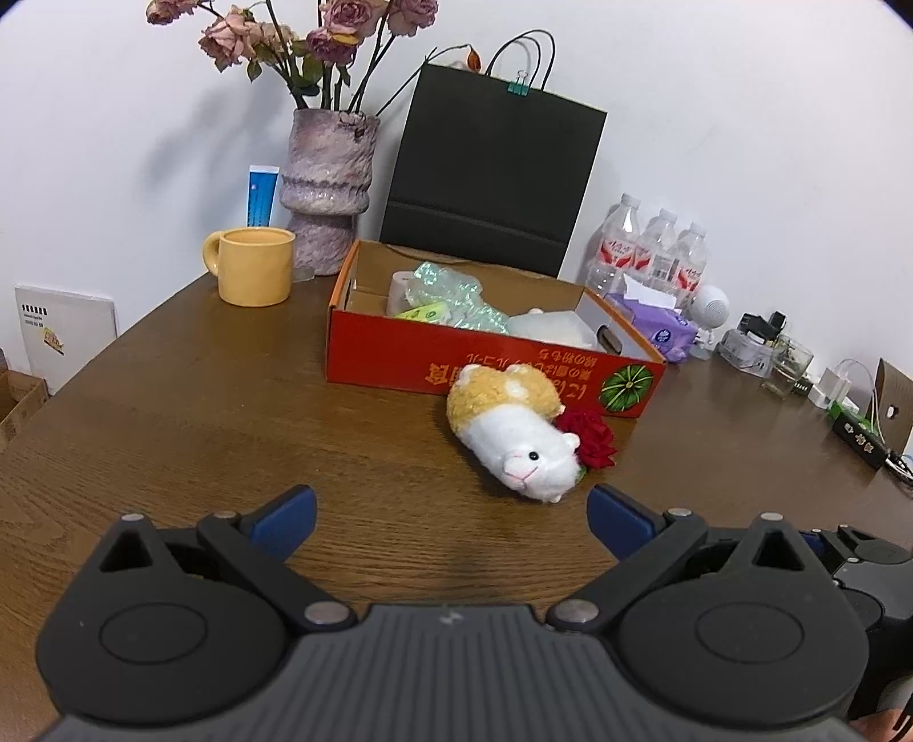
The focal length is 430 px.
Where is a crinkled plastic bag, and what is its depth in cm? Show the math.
Location: (432, 282)
Opposite edges: (407, 282), (508, 318)
Size in pixels = sqrt((508 - 407)^2 + (318 - 282)^2) = 107 px
Real size: about 11.7 cm
Distance from the camera = focal length * real size / size in pixels = 430 * 11.7 / 107 = 47.0 cm
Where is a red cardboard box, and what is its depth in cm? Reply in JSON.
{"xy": [372, 349], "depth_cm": 35.1}
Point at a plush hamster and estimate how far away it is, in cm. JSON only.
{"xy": [499, 413], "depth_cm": 29.6}
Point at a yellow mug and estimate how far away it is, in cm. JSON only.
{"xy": [249, 261], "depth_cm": 42.8}
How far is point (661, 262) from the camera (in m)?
0.64
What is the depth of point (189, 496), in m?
0.22
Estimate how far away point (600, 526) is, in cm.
12.7
